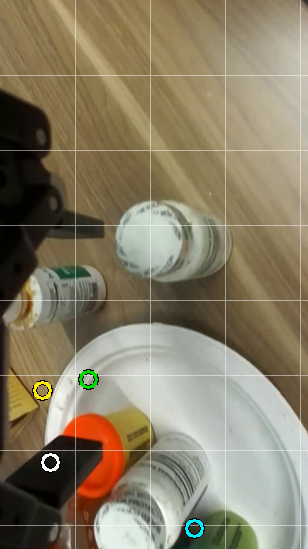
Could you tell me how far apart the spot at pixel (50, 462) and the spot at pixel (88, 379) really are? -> They're about 6.4 inches apart.
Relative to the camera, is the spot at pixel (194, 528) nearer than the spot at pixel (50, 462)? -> No.
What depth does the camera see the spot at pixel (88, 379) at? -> Maybe 11.8 inches.
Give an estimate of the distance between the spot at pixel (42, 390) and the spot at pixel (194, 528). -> Roughly 6.5 inches.
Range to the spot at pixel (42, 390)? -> That's 13.4 inches.
